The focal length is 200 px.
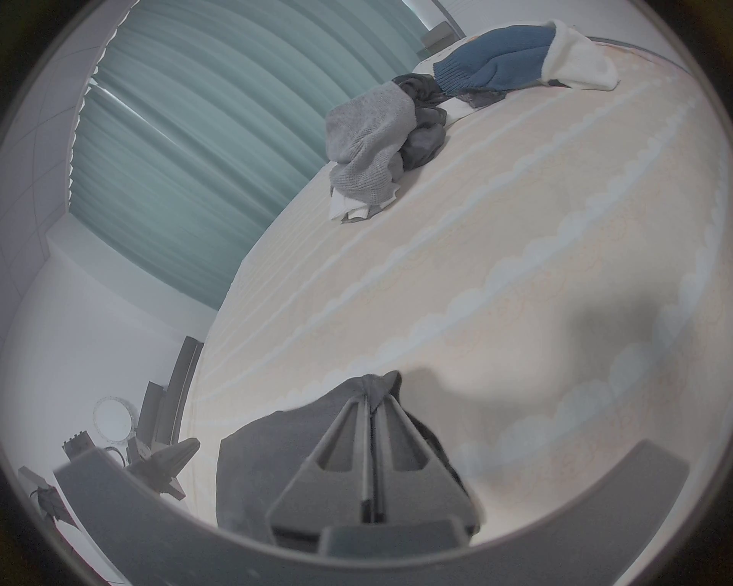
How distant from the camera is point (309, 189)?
2.651 ft

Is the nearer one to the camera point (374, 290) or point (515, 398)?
point (515, 398)

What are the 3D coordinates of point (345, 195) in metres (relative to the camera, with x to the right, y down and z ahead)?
(-0.026, -0.128, 0.241)

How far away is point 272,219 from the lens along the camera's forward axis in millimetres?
1468

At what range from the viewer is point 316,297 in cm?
23.7

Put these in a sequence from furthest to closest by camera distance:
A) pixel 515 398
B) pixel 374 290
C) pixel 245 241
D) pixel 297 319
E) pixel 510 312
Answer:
pixel 245 241 > pixel 297 319 > pixel 374 290 > pixel 510 312 > pixel 515 398

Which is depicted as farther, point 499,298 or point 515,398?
point 499,298

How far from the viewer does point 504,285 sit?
0.324 ft

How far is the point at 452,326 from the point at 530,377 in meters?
0.051

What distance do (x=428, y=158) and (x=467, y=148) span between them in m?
0.054

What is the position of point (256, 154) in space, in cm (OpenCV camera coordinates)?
(-75.5, -95.7, 108.0)

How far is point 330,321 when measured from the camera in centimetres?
19.4

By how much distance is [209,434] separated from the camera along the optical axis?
0.299m

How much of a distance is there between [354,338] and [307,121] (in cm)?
145.5

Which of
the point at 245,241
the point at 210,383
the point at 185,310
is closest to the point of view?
the point at 210,383

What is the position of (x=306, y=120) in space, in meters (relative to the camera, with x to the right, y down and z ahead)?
(-0.379, -1.106, 0.985)

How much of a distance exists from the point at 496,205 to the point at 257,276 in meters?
0.625

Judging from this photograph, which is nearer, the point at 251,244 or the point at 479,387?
the point at 479,387

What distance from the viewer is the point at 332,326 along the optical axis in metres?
0.188

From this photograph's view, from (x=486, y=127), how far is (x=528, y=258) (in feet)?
0.715

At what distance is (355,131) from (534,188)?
0.719ft

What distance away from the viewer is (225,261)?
66.38 inches

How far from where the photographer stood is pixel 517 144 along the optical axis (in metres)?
0.135
